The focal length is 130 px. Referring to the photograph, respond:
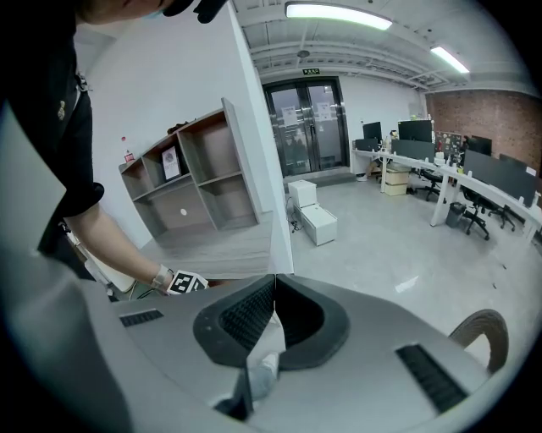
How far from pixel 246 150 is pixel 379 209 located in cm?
212.9

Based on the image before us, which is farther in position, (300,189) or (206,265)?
(300,189)

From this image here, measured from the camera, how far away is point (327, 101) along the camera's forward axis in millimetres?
2496

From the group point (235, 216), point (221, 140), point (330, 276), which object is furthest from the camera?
point (330, 276)

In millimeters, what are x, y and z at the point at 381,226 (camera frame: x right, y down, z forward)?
(1396, 186, 1390)

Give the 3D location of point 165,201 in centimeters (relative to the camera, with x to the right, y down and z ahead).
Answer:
(-79.5, -7.6, 76.7)

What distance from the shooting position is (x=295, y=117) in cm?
274.1

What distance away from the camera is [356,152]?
8.996ft

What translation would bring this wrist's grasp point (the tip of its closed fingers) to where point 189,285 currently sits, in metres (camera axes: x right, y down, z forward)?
(-0.195, 0.121, 0.140)

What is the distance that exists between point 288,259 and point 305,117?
3.306 m

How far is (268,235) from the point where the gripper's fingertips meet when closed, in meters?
0.463

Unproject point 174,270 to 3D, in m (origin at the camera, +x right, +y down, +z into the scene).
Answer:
(-0.443, 0.259, 0.455)

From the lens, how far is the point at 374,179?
9.076 feet

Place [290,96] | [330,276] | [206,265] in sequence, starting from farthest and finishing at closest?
[290,96] → [330,276] → [206,265]

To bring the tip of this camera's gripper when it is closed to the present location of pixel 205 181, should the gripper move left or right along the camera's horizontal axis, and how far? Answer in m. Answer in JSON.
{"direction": "left", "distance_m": 0.341}

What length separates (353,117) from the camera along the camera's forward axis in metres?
2.509

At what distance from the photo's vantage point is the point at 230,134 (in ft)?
1.545

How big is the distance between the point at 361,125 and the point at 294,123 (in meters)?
1.765

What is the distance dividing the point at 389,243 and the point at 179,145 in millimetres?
2061

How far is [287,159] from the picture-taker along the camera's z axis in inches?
126.39

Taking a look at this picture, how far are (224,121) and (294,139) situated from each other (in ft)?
9.490

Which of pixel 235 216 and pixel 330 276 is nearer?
pixel 235 216

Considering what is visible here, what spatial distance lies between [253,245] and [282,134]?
10.494ft

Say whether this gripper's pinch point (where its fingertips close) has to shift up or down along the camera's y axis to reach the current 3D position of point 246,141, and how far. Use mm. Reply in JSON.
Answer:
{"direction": "up", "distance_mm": 411}

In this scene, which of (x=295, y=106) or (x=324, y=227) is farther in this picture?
(x=295, y=106)

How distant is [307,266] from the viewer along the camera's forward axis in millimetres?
1182

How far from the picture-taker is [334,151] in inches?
121.22
